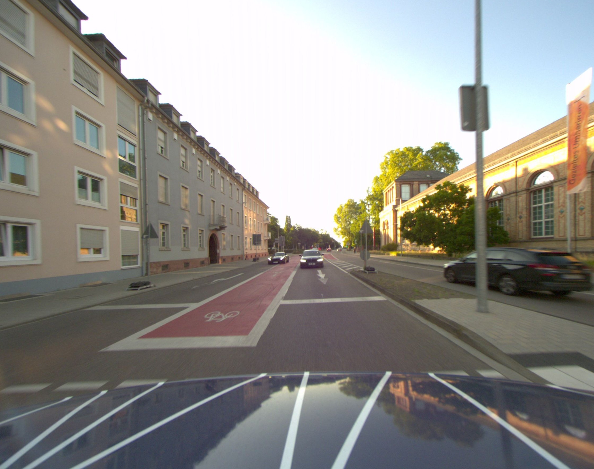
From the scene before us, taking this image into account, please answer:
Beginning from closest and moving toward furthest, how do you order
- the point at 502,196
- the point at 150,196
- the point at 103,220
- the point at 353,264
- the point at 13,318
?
the point at 13,318 < the point at 103,220 < the point at 150,196 < the point at 353,264 < the point at 502,196

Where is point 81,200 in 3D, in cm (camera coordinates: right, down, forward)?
(-1011, -154, 1201)

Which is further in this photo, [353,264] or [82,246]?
[353,264]

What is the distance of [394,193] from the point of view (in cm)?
5692

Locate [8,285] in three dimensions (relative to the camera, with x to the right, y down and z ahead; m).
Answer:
(-9.99, 1.80, 8.77)

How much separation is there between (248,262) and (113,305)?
76.7 feet

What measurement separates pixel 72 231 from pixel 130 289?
3.95 meters

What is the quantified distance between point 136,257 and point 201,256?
26.9ft

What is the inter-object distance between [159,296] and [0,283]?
15.7 feet

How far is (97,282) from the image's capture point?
12.3 metres

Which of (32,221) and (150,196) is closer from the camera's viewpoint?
(32,221)

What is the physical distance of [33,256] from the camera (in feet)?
31.7

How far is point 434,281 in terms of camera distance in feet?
35.4

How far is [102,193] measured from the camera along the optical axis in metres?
13.0

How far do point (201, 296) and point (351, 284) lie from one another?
20.1 feet

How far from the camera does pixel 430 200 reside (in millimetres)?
27845

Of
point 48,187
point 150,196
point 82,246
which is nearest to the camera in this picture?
point 48,187

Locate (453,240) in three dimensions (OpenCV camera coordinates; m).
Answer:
(15.44, 0.61, 23.22)

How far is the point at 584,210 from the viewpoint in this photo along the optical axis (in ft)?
54.6

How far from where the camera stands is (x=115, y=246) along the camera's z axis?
44.4 feet

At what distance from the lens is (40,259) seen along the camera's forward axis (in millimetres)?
9861

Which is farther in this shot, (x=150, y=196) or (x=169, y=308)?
(x=150, y=196)

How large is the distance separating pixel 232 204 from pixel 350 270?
842 inches
